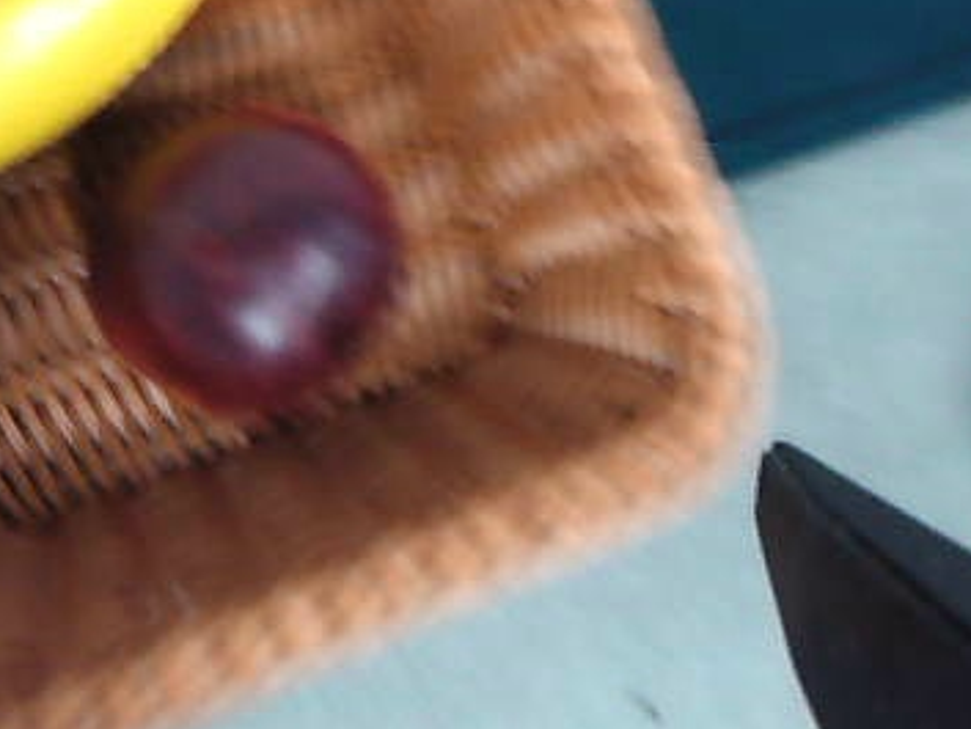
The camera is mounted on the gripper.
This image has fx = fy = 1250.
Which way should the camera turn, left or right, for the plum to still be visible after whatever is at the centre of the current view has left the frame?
Left
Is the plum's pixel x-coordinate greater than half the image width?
No
